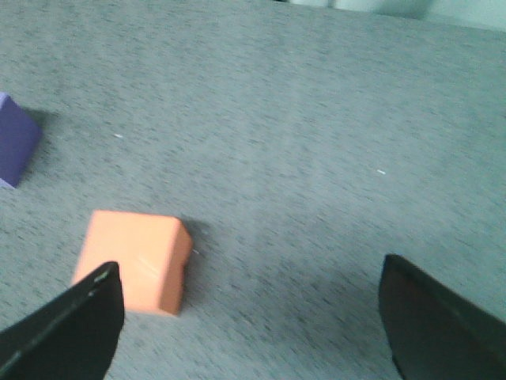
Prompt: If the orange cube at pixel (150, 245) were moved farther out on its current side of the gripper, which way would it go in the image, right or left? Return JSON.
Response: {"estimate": "left"}

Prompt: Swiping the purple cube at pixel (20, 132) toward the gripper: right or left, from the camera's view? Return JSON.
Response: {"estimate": "right"}

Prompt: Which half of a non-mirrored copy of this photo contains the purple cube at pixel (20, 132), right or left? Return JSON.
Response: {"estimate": "left"}

